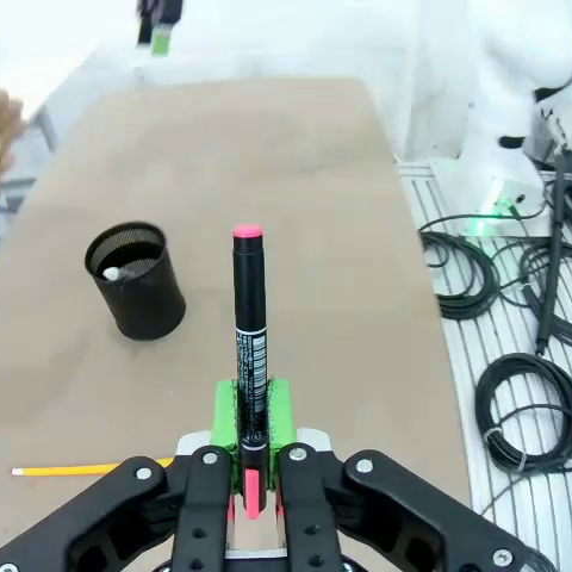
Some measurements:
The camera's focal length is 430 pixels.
Query: Quick check: is the pen holder at [140, 291] narrow enough for fingers that open to 0.1 m? Answer in JSON.
Result: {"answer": true}
Query: Vertically in the frame, which direction is the pen holder at [140, 291] from the yellow pencil at [66, 473]: down or up? Answer in JSON.
Result: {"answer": "up"}
Query: With the gripper camera fixed, should the yellow pencil at [66, 473] be shifted right or left to centre it horizontally? Answer in JSON.
Result: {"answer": "right"}
